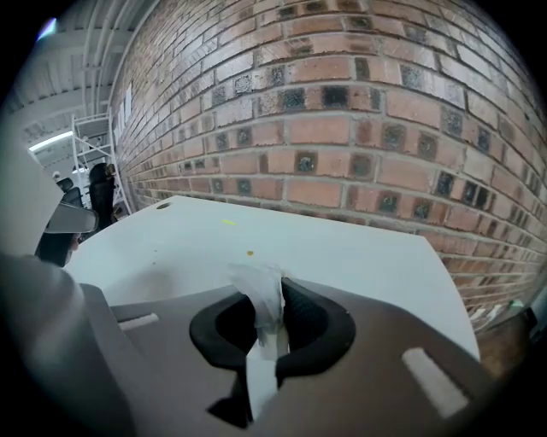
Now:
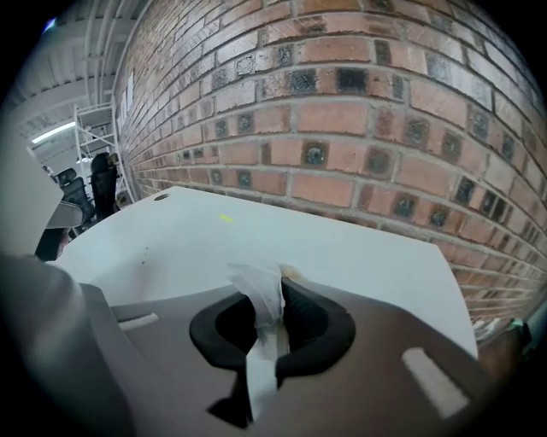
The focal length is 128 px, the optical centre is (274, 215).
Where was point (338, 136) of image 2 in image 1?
[325, 146]
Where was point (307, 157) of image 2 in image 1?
[299, 165]
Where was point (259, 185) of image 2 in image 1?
[258, 192]
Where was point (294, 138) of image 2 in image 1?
[287, 149]
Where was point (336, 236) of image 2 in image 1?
[328, 232]
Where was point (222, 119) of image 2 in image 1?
[222, 132]
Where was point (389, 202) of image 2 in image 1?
[374, 200]
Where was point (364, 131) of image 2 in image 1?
[347, 140]
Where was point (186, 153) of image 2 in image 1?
[187, 163]
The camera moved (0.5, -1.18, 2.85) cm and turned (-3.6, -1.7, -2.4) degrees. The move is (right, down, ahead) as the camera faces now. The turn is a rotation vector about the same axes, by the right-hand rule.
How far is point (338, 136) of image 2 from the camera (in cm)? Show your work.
In image 1: (325, 146)
Lens distortion: too large to triangulate
Estimated depth ≈ 16.7 cm
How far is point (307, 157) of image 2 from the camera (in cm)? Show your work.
In image 1: (299, 165)
Lens distortion: small
With the camera's turn undone = (299, 165) rotated by (3.6, 1.7, 2.4) degrees = (306, 156)
Shift in x = 306 − 307 = -1 px, too small to triangulate
Estimated depth ≈ 20.6 cm
